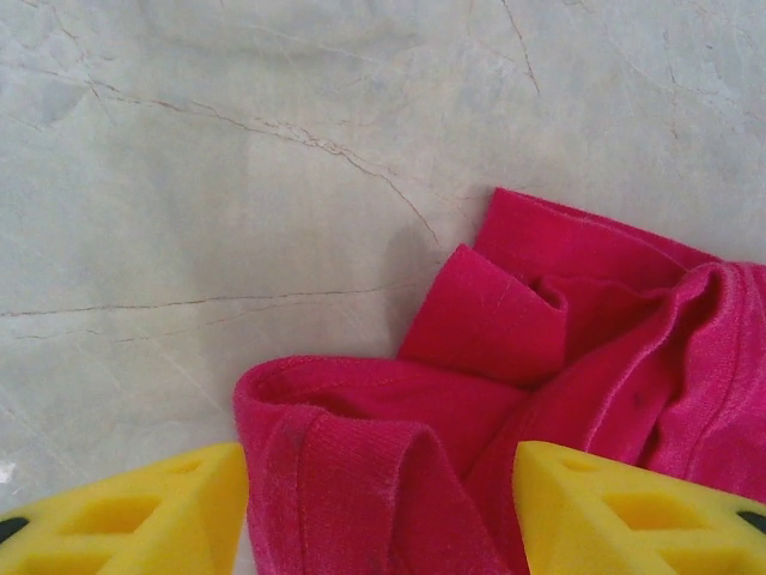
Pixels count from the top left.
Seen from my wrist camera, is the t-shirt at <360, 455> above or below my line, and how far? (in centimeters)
Up 1 centimeter
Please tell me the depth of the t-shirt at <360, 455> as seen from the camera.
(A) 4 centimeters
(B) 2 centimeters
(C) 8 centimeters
C
